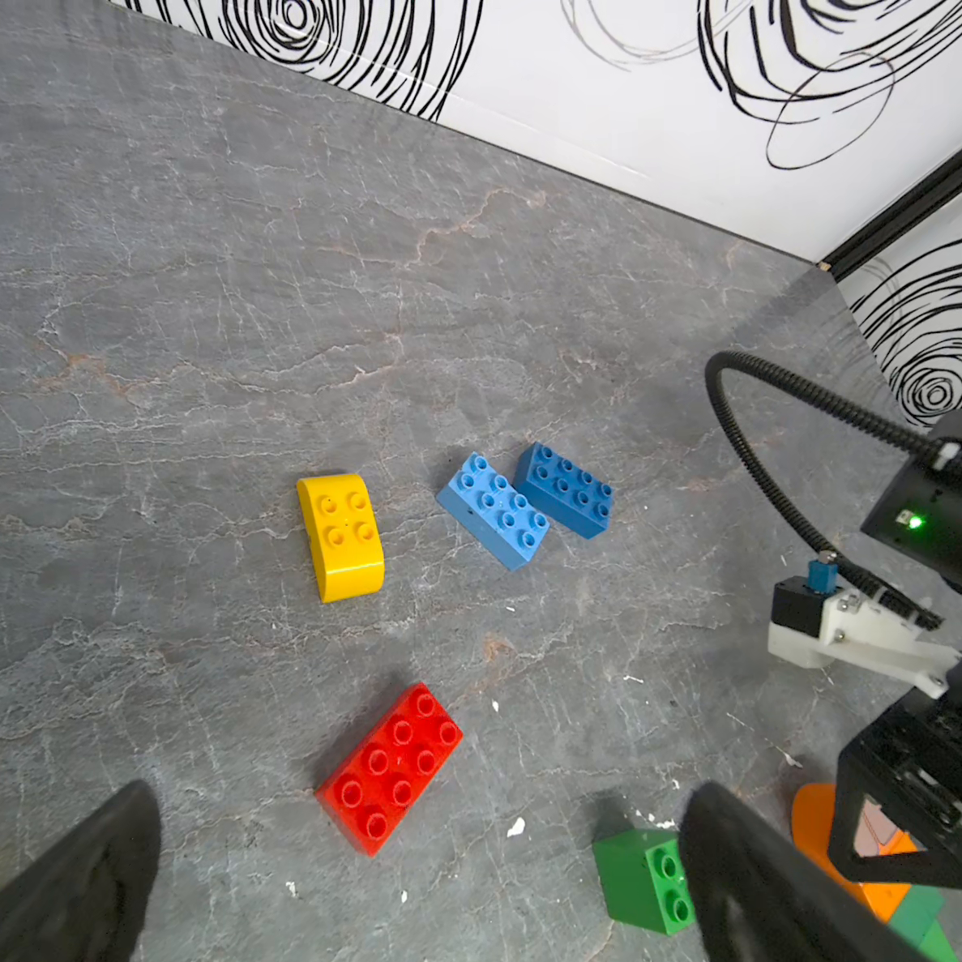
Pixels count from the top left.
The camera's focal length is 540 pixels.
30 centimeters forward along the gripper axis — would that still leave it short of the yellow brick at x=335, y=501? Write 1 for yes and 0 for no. 0
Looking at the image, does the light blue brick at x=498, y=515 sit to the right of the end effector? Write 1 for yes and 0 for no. 1
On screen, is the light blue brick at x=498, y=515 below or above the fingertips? Above.
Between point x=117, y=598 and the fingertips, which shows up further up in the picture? Point x=117, y=598.
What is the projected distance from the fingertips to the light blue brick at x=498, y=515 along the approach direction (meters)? 0.217 meters.
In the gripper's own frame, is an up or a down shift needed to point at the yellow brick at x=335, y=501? Down.
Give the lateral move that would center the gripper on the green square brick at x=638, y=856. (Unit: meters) 0.101 meters to the right.
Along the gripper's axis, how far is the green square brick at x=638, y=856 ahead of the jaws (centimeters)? 9.4 centimeters.
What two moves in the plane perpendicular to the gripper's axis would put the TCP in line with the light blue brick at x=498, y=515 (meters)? 0.043 meters to the right / 0.067 meters down.
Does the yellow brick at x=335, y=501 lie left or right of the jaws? Left.
